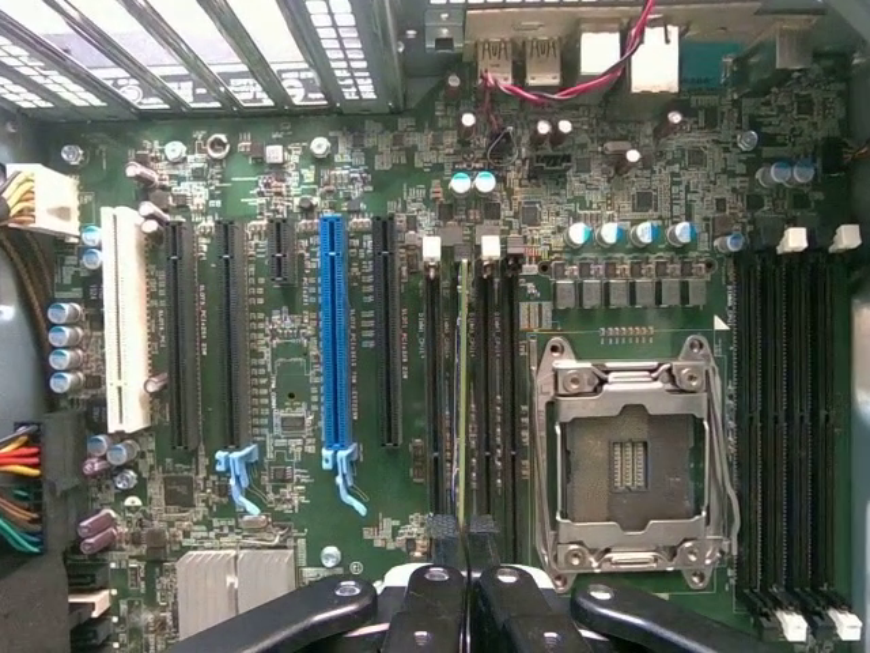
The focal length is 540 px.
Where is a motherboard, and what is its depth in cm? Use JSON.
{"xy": [382, 336], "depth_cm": 21.5}
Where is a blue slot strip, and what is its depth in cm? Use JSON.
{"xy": [340, 452], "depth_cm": 20.9}
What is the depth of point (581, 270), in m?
0.217
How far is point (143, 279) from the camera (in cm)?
21.5
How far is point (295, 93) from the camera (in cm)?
19.8
